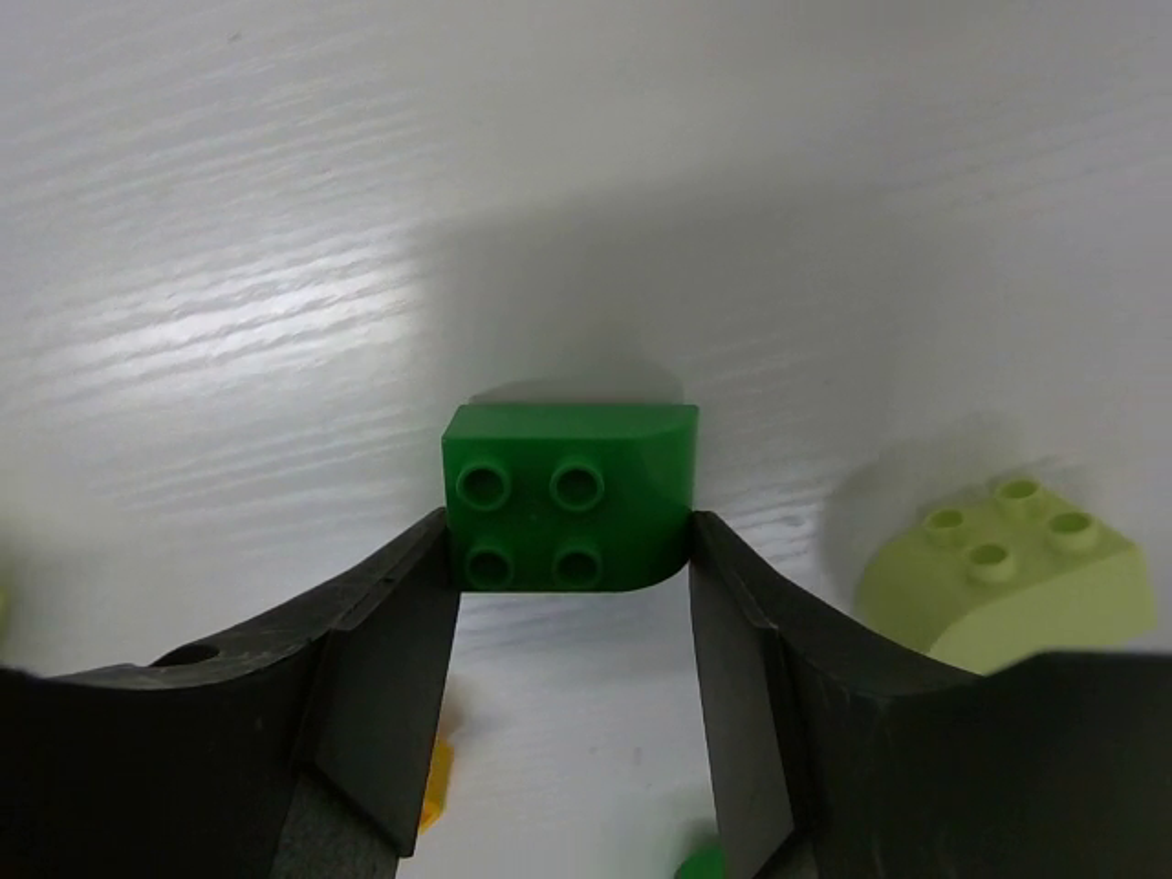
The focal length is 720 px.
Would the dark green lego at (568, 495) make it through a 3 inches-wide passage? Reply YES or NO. YES
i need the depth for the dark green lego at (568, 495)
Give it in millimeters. 123 millimeters
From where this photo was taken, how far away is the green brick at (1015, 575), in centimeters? 13.2 centimeters
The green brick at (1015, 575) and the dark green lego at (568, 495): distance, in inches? 3.3 inches
